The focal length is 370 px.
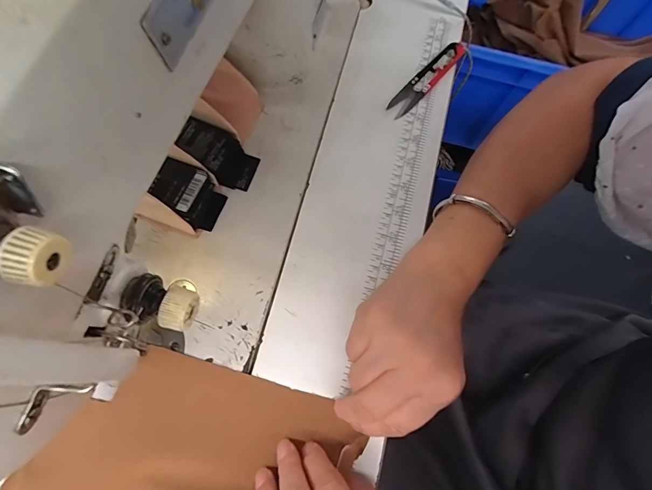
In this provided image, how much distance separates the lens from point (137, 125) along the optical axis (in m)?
0.147

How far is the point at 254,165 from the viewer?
33.7 cm

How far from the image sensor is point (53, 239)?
0.310 ft

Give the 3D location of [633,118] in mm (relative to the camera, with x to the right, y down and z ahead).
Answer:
(200, -82, 238)

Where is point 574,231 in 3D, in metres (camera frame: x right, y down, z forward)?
(0.314, -0.017, 0.464)

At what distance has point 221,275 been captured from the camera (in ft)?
1.011

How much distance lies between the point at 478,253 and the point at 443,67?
21.3 cm

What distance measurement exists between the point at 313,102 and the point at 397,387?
10.68 inches

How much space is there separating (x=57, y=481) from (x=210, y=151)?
10.24 inches

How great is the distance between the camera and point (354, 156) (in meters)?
0.344

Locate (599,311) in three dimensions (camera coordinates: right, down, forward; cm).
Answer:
(35.3, 8.6, 47.4)

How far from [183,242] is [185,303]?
0.509 ft

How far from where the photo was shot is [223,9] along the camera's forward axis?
177mm

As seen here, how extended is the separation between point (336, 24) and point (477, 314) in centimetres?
37.0

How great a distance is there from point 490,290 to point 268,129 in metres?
0.351

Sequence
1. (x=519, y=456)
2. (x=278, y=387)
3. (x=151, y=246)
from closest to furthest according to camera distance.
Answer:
1. (x=278, y=387)
2. (x=151, y=246)
3. (x=519, y=456)

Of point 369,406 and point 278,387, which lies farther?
point 278,387

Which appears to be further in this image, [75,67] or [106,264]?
[106,264]

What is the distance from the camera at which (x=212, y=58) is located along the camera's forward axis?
0.178 metres

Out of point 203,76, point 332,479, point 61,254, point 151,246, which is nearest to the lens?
point 61,254

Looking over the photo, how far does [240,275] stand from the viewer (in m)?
0.308

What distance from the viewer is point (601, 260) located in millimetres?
476

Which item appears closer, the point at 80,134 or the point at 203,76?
the point at 80,134
